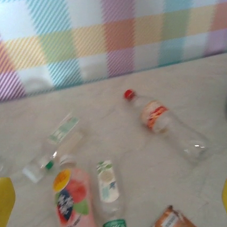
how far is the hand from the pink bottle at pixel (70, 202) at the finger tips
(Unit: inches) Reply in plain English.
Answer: My estimate: 11.1 inches.
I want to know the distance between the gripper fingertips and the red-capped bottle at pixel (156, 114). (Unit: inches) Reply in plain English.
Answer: That's about 15.3 inches.
